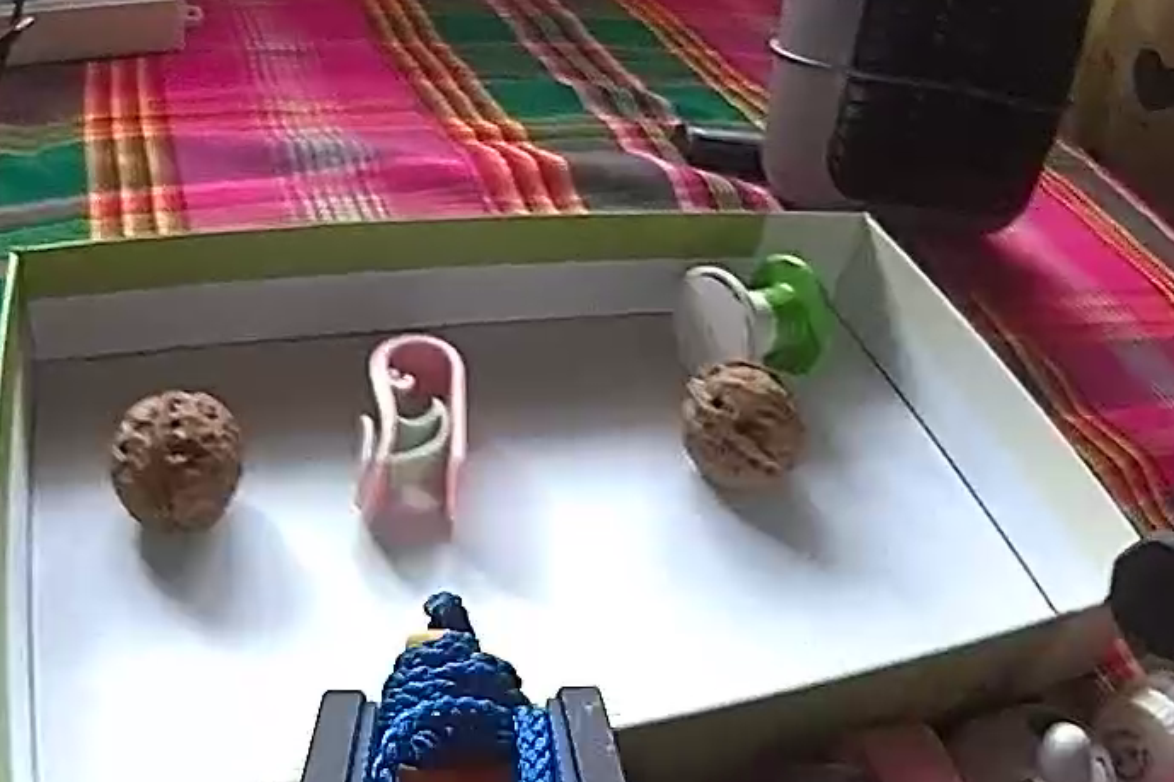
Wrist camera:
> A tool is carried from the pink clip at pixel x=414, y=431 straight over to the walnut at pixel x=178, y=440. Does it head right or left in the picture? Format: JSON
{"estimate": "left"}
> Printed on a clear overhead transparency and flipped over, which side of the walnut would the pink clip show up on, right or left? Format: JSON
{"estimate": "left"}
